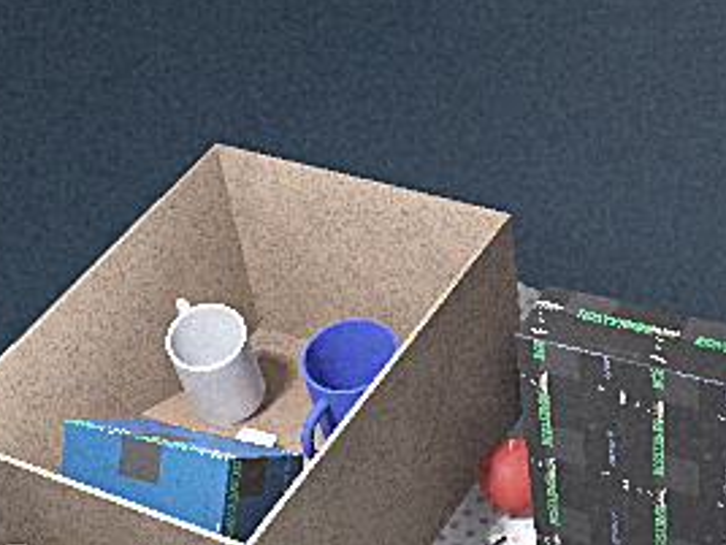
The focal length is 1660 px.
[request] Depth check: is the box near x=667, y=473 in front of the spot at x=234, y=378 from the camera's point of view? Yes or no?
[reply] Yes
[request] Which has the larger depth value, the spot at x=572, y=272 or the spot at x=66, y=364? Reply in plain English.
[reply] It's the spot at x=572, y=272.
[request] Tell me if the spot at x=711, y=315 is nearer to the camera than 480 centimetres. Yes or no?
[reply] Yes
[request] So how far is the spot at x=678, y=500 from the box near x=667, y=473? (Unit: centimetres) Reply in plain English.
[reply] Estimated: 3 centimetres.
